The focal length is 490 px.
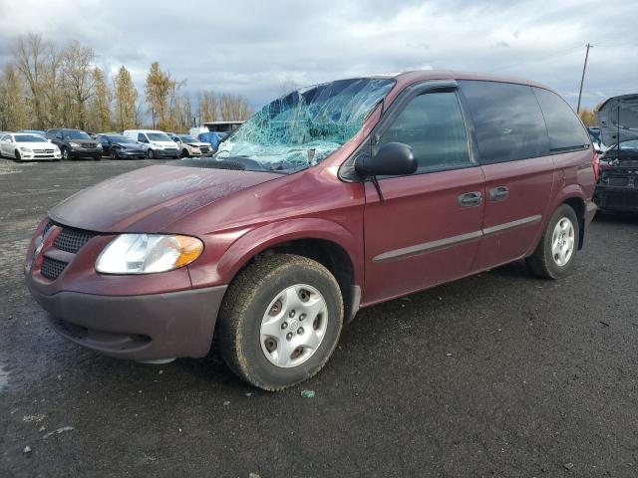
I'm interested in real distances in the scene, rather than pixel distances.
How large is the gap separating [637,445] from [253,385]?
1818 millimetres

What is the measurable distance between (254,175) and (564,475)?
6.71ft

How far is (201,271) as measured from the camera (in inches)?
90.6

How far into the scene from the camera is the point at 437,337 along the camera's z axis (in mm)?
3295

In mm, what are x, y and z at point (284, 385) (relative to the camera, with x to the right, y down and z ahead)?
(-186, 794, 2621)

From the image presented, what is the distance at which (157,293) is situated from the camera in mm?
2217

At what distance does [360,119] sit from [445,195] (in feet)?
2.48

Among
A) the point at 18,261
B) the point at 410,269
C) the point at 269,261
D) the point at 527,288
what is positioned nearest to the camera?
the point at 269,261

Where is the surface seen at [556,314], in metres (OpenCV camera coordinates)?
(1.81, 0.57, 3.71)

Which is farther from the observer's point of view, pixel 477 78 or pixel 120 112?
pixel 120 112

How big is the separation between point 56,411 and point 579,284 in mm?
4225

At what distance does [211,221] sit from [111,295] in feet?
1.85

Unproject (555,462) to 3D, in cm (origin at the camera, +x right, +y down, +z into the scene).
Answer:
(101, 95, 206)

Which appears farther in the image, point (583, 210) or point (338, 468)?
point (583, 210)

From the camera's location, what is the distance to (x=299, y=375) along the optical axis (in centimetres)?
267

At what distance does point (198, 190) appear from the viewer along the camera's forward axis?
260cm

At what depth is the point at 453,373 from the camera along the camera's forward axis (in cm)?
281

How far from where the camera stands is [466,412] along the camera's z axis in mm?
2426

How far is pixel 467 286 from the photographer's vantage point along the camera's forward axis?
4.32 meters

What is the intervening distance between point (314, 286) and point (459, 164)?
4.69 ft

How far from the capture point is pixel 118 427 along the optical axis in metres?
2.33

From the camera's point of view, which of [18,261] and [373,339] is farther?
[18,261]

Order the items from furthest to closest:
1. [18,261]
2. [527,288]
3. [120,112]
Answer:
[120,112] → [18,261] → [527,288]
